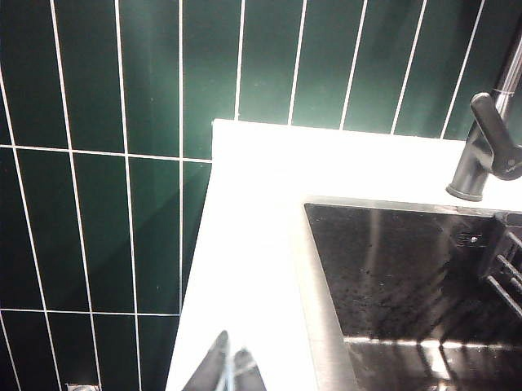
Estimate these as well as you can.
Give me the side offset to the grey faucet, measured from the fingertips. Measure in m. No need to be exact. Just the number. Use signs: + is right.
0.26
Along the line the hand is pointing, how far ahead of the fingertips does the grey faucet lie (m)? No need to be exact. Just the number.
0.34
